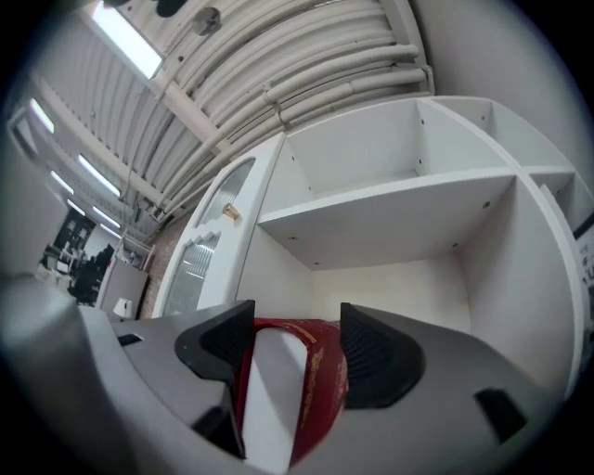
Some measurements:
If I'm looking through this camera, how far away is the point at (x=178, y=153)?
1.346 meters
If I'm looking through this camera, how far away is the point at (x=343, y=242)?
0.229 meters
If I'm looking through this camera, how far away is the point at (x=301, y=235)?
0.223 meters
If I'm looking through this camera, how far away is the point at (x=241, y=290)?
0.161 meters
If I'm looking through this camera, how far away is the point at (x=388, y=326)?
0.051 meters
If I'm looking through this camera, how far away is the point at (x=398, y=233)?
0.188 meters
